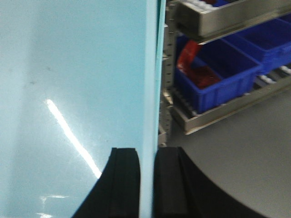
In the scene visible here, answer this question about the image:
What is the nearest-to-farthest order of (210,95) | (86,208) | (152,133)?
(86,208), (152,133), (210,95)

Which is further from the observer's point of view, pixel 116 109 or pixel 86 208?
pixel 116 109

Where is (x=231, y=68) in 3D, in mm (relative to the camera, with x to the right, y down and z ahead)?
(477, -185, 1254)

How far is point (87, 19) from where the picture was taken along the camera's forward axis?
0.790ft

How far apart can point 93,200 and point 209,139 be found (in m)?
1.03

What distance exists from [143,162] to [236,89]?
1124mm

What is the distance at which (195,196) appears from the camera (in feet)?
0.24

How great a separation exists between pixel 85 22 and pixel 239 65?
1.12 meters

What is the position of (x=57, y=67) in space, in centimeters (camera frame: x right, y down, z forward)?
(-8.8, -3.4, 22.7)

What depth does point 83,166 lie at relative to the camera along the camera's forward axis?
0.722ft

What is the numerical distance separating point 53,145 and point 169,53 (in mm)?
684

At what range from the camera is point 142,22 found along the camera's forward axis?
25.7cm

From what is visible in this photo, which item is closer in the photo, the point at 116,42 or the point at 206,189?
the point at 206,189

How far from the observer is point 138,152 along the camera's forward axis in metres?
0.22

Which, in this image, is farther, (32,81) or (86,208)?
(32,81)

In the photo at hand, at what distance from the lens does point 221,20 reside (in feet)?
2.44

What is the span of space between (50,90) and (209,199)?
0.642 feet

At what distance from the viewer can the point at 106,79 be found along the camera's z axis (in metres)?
0.24

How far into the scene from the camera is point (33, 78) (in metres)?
0.22

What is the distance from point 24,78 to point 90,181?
12.0cm

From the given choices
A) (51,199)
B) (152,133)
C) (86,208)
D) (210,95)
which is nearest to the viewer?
(86,208)

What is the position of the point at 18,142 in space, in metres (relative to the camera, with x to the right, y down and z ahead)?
(-0.123, 0.040, 0.220)

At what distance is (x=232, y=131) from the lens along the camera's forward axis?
104.6 cm
